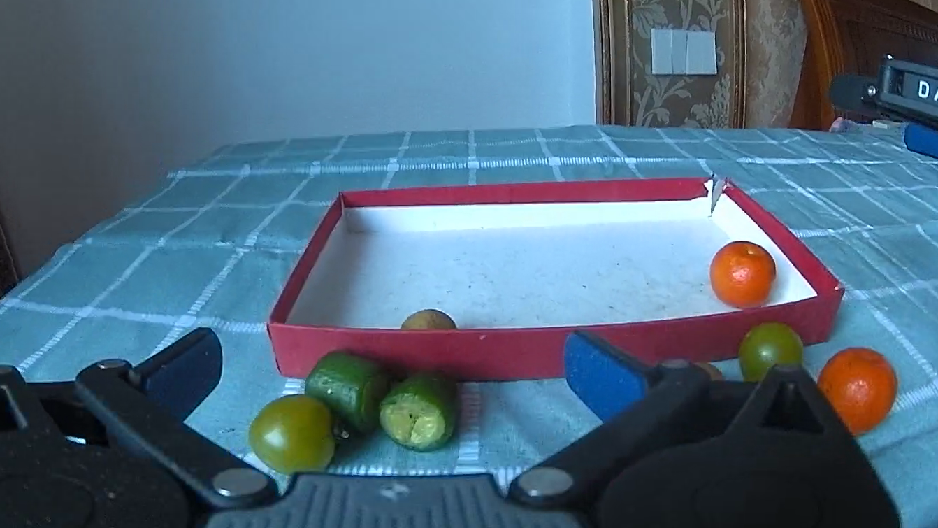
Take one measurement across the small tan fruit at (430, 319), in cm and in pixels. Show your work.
Real size ≈ 2.2 cm
Opposite edges: (405, 319), (451, 319)
Size in the image = 451 - 405 = 46 px
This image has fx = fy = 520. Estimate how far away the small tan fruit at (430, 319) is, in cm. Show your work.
Depth = focal length · real size / size in the image = 520 · 2.2 / 46 = 24.9 cm
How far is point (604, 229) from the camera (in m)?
0.365
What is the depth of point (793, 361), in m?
0.176
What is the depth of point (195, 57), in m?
0.834
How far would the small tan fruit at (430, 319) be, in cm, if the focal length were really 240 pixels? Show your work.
Depth = focal length · real size / size in the image = 240 · 2.2 / 46 = 11.5 cm
